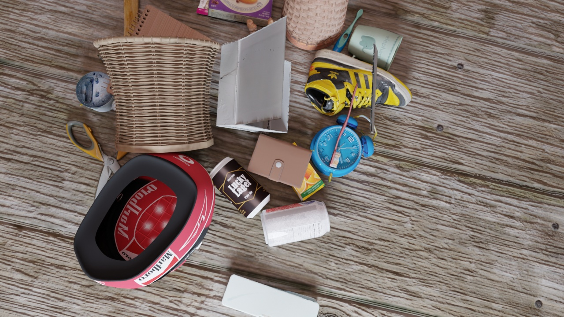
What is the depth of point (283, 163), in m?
0.86
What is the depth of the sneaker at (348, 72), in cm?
89.8
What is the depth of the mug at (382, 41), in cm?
92.5
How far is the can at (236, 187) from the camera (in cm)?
86.3
